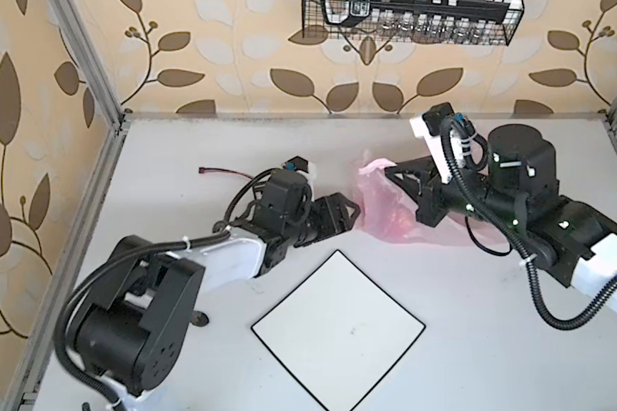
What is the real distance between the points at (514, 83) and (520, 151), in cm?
70.0
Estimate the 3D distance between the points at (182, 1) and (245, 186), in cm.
40.7
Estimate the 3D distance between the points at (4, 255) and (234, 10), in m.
0.61
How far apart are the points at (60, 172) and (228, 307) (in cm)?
43.4
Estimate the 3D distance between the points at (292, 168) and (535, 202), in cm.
43.2
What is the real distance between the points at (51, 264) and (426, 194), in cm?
78.1
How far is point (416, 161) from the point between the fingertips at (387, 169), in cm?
5.3
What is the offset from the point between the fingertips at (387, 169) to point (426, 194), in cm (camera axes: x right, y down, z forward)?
3.8, 3.0, -9.6
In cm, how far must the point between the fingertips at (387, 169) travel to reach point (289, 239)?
17.3
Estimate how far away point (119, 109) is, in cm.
125.8
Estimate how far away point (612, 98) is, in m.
1.22
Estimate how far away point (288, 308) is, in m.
0.93
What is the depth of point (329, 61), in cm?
114.6
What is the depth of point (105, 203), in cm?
108.9
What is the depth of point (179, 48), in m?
1.13
